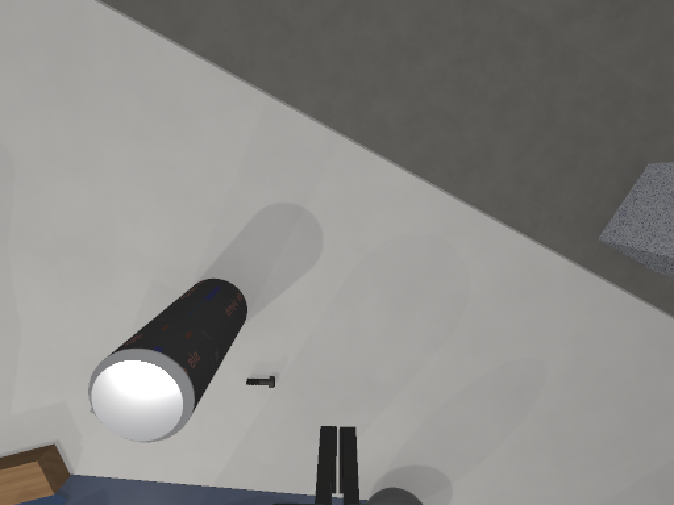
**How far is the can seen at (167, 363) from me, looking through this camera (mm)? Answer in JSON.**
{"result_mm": 183}

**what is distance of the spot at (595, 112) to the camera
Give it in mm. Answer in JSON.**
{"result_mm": 1124}

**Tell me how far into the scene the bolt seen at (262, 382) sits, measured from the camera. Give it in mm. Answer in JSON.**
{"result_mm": 323}

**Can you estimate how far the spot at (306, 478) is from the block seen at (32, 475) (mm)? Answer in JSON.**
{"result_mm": 239}

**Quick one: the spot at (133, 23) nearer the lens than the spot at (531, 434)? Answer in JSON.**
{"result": true}

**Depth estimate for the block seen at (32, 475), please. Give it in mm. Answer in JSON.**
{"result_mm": 322}

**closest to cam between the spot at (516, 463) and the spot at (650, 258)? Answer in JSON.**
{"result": "spot at (516, 463)"}

